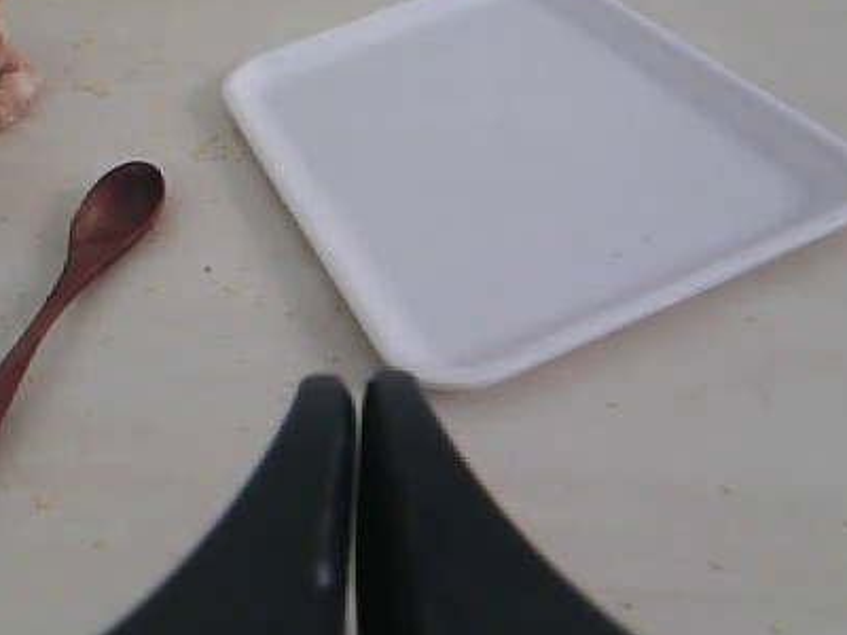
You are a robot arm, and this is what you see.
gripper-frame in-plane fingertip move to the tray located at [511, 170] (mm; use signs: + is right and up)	[67, -83]
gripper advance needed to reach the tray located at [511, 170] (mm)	312
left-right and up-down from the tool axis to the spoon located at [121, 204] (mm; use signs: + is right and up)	[-102, -102]
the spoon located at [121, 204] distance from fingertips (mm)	352
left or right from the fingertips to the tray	right
